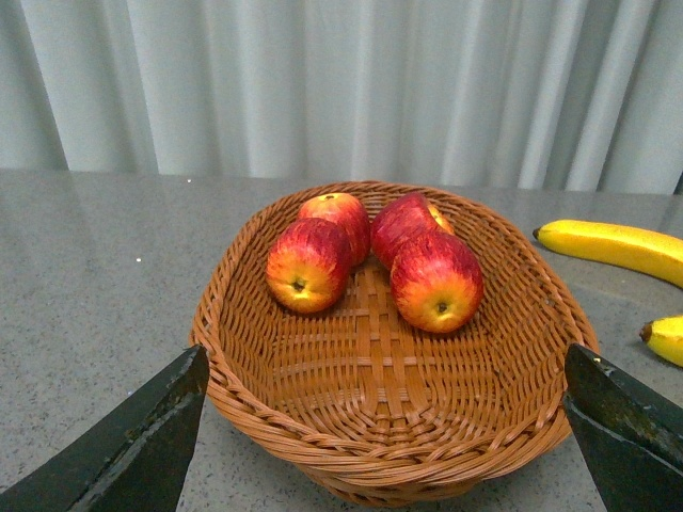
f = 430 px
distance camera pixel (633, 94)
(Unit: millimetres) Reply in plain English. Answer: The camera sees pixel (633, 94) at a depth of 592 mm.
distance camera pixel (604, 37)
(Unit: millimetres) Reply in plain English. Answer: The camera sees pixel (604, 37) at a depth of 552 mm.
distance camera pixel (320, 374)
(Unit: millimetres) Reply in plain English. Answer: The camera sees pixel (320, 374) at a depth of 278 mm.
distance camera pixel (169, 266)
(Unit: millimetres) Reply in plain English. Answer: The camera sees pixel (169, 266) at a depth of 420 mm.
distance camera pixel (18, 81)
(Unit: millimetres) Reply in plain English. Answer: The camera sees pixel (18, 81) at a depth of 616 mm.
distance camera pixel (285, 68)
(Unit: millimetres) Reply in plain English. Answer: The camera sees pixel (285, 68) at a depth of 592 mm.
